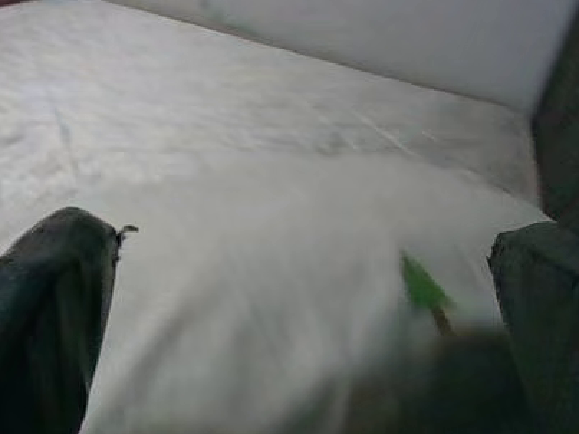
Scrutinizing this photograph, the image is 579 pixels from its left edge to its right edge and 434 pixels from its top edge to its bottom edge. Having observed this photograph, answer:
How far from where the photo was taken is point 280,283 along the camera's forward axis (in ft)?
1.165

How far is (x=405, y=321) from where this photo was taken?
0.362 m

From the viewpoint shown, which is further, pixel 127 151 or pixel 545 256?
pixel 127 151

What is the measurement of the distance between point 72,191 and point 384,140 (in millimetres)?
549

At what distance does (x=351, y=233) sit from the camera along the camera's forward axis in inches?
16.01

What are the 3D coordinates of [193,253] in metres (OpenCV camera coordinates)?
(-0.060, 0.023, 0.362)

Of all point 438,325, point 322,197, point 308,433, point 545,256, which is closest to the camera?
point 545,256

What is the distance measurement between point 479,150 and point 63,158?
70.2 centimetres

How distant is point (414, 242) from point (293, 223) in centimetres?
8.7

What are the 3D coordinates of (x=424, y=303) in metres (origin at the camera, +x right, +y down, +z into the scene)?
(0.085, 0.055, 0.377)

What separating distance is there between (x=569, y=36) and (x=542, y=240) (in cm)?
122.1

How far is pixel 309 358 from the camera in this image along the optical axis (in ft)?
1.069

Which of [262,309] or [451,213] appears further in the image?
[451,213]

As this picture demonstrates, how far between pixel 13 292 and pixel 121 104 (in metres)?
0.944

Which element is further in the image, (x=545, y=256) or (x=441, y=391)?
(x=441, y=391)

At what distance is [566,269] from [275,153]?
2.730ft

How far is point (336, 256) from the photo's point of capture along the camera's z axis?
0.385 meters

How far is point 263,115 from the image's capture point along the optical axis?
1031mm

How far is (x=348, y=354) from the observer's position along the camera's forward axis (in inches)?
13.18

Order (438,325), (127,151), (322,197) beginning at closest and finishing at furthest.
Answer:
(438,325), (322,197), (127,151)

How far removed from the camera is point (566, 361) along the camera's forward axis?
8.2 cm

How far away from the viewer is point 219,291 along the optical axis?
34.0 cm

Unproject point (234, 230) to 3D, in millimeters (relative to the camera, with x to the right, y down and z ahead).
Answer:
(-37, 9, 389)
